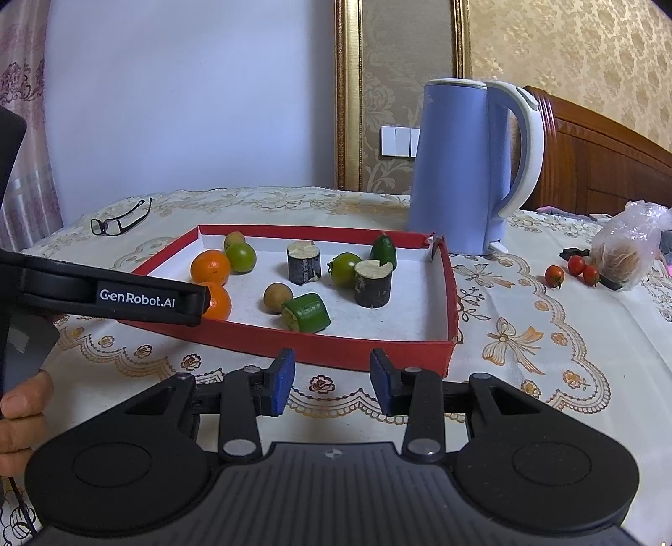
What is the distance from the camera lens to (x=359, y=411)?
0.621ft

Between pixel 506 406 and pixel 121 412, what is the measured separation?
10.0cm

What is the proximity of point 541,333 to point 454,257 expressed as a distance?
6.55 inches

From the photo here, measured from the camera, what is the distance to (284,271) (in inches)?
13.77

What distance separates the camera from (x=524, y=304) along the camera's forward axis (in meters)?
0.282

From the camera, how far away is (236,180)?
985 millimetres

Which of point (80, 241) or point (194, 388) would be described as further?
point (80, 241)

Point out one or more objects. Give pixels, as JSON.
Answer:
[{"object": "plastic bag", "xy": [626, 248]}]

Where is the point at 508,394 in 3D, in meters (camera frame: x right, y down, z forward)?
(0.049, 0.032, 0.073)

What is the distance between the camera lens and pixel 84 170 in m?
0.918

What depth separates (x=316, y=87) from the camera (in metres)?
0.844

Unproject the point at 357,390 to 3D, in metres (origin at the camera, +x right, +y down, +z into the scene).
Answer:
(0.017, 0.075, 0.205)

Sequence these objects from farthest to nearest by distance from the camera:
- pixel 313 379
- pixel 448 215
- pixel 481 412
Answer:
pixel 448 215 > pixel 313 379 > pixel 481 412

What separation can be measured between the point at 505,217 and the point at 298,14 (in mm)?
901

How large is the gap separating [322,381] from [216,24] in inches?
43.62

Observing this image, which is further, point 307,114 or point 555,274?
point 307,114

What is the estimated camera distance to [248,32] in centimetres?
74.4

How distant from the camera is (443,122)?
1.107 ft
